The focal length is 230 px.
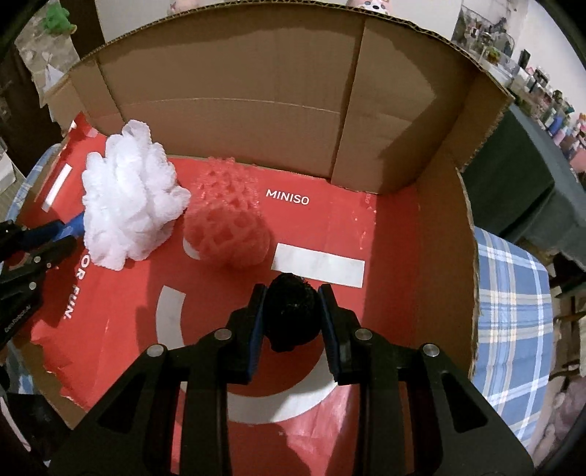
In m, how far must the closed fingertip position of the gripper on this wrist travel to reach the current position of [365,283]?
0.06

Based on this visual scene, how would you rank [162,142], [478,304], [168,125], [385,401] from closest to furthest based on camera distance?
[385,401] < [478,304] < [168,125] < [162,142]

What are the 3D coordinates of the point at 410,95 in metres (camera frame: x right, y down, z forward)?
(0.069, -0.080, 0.100)

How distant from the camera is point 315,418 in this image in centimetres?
10.8

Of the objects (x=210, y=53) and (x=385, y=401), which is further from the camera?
(x=210, y=53)

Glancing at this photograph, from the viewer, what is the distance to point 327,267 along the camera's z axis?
15.8 centimetres

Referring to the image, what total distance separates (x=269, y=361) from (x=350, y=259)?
9.1 cm

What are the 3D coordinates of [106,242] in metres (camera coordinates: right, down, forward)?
(-0.126, 0.006, 0.116)

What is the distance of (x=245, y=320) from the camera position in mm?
87

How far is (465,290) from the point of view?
7.8cm

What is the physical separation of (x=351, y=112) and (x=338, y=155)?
1.52 inches

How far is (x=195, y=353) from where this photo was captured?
0.212ft

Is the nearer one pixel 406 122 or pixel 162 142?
pixel 406 122

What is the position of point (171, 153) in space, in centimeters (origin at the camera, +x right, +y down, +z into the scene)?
(-12.2, -8.2, 19.8)

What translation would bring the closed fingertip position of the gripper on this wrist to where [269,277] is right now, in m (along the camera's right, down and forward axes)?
(-0.016, -0.006, 0.024)

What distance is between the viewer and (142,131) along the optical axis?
117 millimetres

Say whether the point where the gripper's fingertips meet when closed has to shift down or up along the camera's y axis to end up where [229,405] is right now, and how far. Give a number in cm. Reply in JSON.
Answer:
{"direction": "down", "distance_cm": 7.4}

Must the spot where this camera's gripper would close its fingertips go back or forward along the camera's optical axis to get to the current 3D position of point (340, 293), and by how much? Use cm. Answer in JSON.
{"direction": "forward", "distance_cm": 2.0}

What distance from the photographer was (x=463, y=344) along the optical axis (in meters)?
0.07

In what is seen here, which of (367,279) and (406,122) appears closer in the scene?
(406,122)

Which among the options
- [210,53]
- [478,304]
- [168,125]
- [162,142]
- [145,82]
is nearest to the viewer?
[478,304]

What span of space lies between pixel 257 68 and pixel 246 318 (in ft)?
0.45

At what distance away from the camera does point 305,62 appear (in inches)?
4.01

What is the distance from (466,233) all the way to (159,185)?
0.570 ft

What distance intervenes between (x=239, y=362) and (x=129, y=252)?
114 mm

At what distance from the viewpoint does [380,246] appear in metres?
0.16

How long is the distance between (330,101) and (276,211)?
3.58 inches
